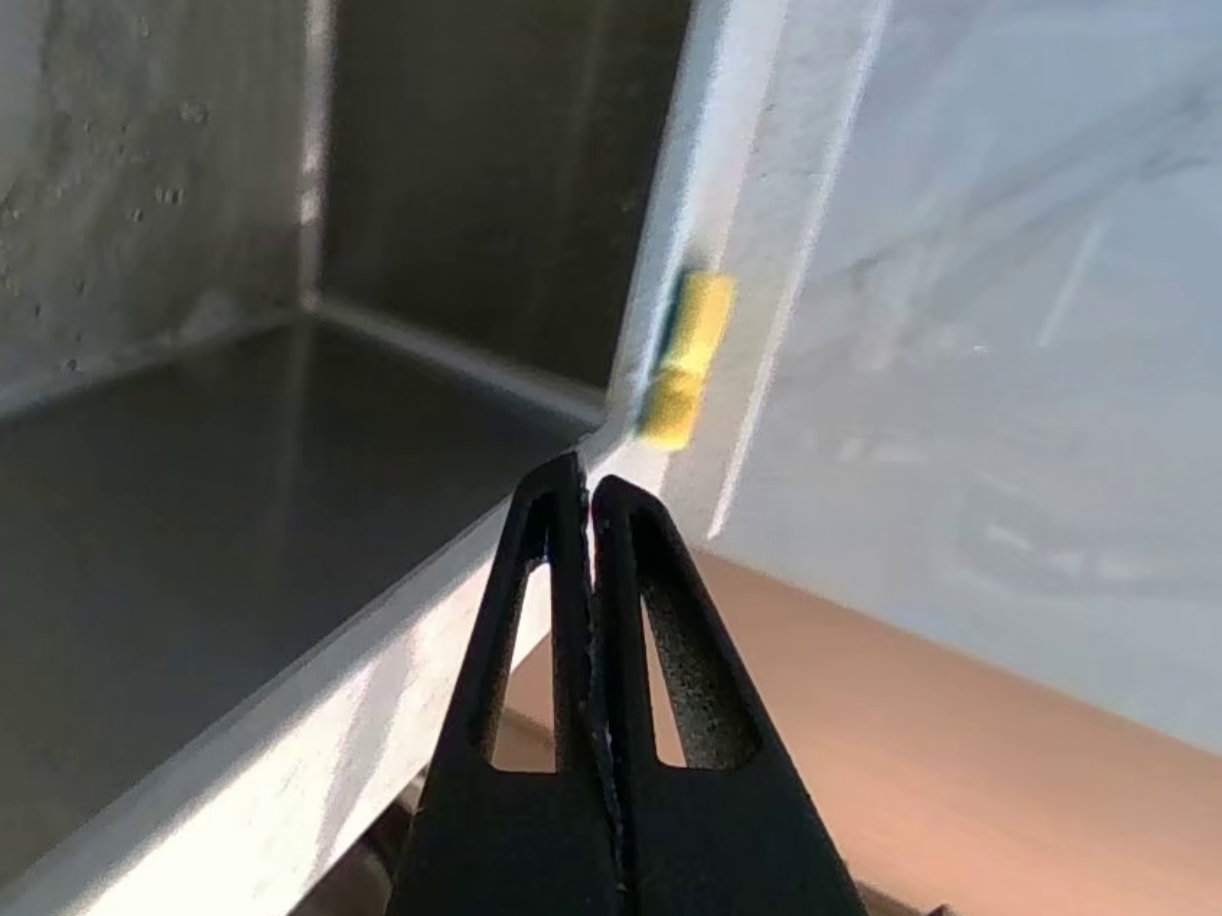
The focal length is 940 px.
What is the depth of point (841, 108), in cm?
52.9
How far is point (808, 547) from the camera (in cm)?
63.9
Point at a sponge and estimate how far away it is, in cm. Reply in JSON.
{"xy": [683, 362], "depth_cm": 52.9}
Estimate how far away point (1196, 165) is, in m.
0.472
